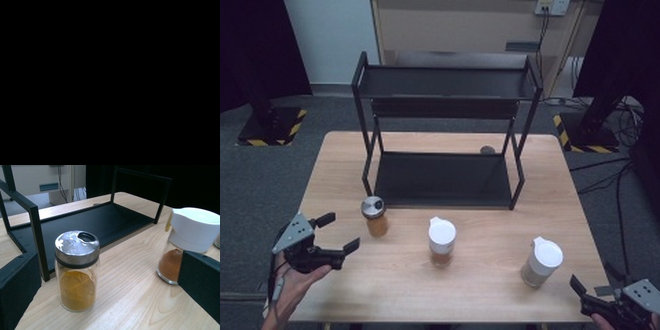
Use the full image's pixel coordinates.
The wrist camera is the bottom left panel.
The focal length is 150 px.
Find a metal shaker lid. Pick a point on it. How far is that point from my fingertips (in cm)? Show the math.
Where the fingertips would meet: at (105, 257), depth ≈ 11.4 cm
Metal shaker lid: at (72, 250), depth ≈ 17.8 cm
Forward = object depth - fingertip depth = 17.8 - 11.4 = 6.4 cm
Right of the fingertips ≈ -3.4 cm
Down from the fingertips ≈ -0.4 cm
Distance = √(forward² + right² + down²) = √(6.4² + (-3.4)² + (-0.4)²) = 7.3 cm
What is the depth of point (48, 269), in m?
0.28
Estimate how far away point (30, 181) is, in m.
1.51
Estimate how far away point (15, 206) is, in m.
2.08
